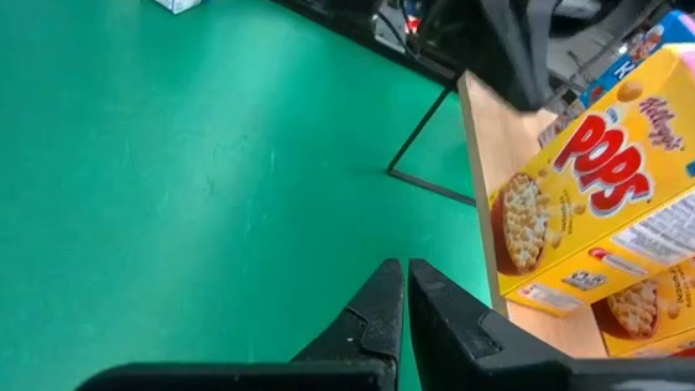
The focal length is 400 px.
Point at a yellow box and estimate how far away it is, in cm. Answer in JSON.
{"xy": [642, 188], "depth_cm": 15.1}
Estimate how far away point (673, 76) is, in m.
0.149
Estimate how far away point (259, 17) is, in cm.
51.3
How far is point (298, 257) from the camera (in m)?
0.343
